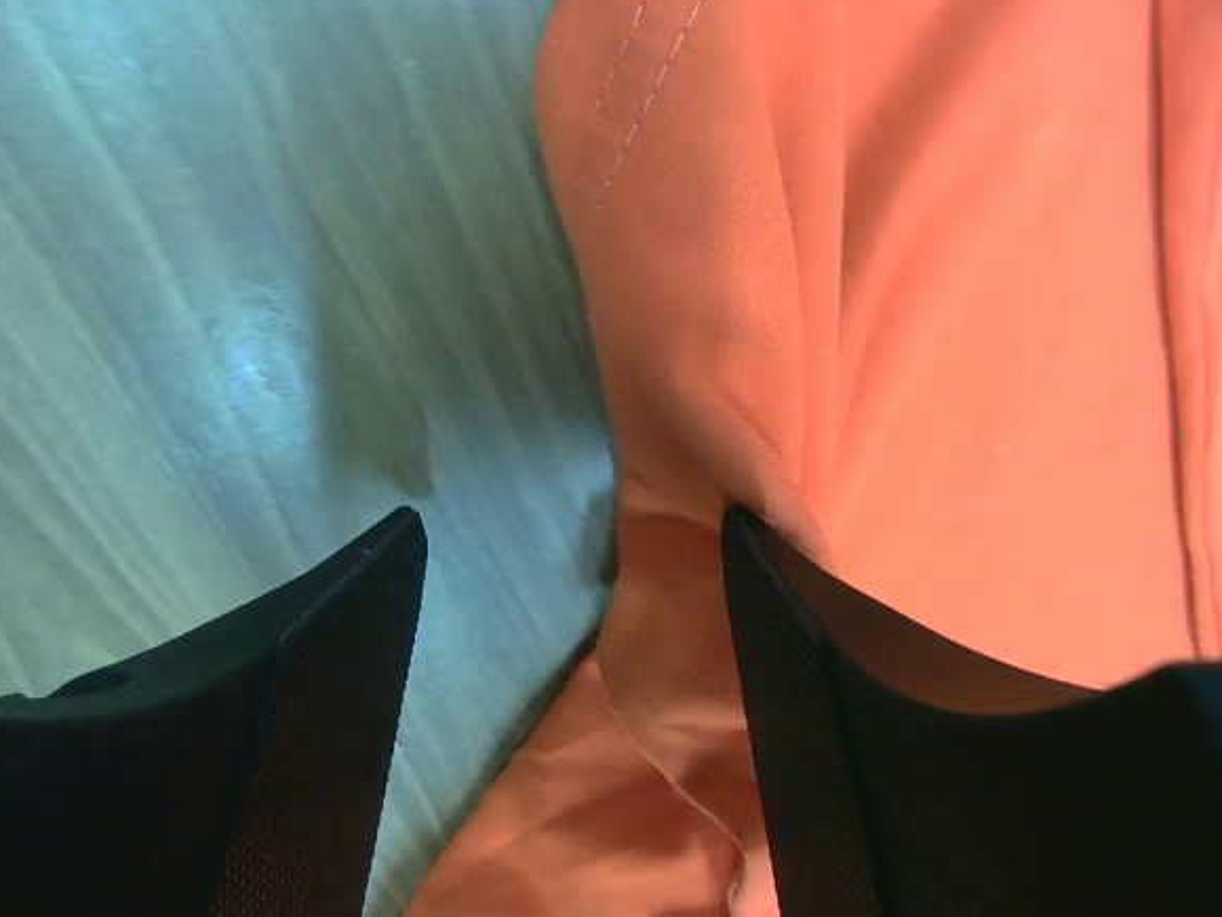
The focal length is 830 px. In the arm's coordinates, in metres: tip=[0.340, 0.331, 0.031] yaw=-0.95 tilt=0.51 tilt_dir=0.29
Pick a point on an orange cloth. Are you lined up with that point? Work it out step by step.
Orange cloth: pixel (907, 173)
Going straight down, the gripper lands at: (558, 489)
Error right in the image ≈ 0.064 m
Error up in the image ≈ 0.058 m
Image right, in the arm's axes = (cos(yaw), sin(yaw)) = (cos(-0.95), sin(-0.95)) = (0.582, -0.813)
Image up, in the arm's axes = (-sin(yaw), cos(yaw)) = (0.813, 0.582)
Move = error right × image right + error up × image up = 0.064 × (0.582, -0.813) + 0.058 × (0.813, 0.582) = (0.084, -0.018) m
Goal = tip + move = (0.340, 0.331) + (0.084, -0.018) = (0.424, 0.313) m
Length of the move = √(0.084² + (-0.018)²) = 0.086 m
Lined up (within 0.02 m)? 0.086 ≥ 0.02, so no
